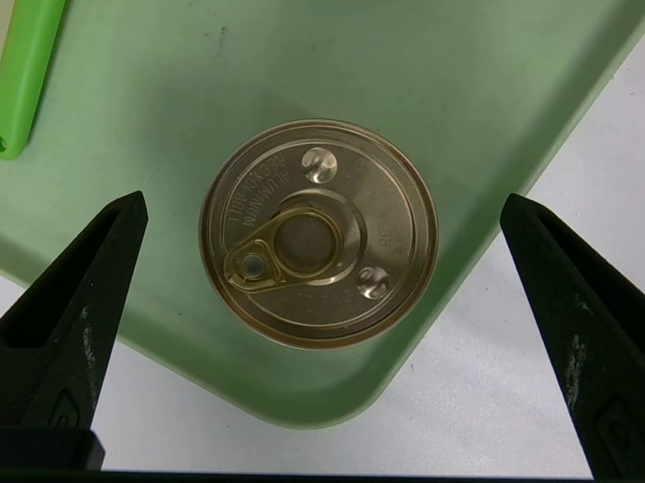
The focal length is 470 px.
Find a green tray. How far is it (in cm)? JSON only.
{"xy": [460, 60], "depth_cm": 15.4}
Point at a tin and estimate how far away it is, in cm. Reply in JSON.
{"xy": [317, 218], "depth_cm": 12.8}
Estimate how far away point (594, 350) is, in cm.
8.5
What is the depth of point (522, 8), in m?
0.149
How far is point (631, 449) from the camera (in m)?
0.075
